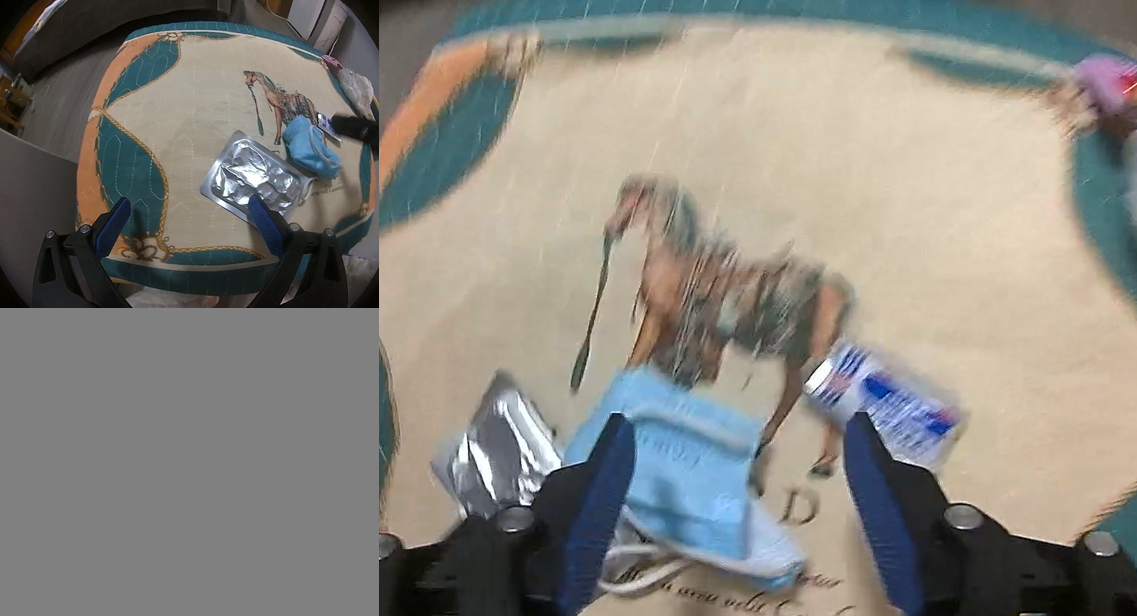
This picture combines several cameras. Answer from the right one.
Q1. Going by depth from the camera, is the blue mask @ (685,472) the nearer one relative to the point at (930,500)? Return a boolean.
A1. false

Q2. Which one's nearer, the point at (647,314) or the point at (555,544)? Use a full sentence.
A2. Between the point at (647,314) and the point at (555,544), the one that comes first in depth is the point at (555,544).

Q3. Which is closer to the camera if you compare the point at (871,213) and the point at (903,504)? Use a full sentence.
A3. In this photo, of the point at (871,213) and the point at (903,504), the one closer to the camera is the point at (903,504).

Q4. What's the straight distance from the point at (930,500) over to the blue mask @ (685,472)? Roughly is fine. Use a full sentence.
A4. Taking depth into account, the point at (930,500) and the blue mask @ (685,472) are 84 millimeters apart.

